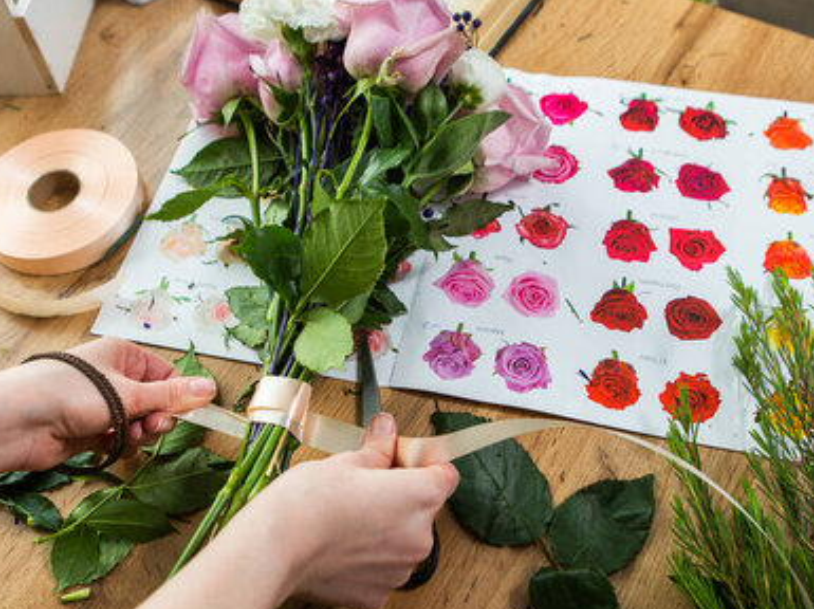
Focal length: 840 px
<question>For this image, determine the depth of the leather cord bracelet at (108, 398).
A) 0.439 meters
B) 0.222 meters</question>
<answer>A)</answer>
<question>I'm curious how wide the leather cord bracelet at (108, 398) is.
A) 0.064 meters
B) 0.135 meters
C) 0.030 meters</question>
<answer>A)</answer>
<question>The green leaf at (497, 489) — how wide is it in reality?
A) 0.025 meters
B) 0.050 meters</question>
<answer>B)</answer>
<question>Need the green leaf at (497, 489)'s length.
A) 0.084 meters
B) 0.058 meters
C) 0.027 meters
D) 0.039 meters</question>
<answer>A)</answer>
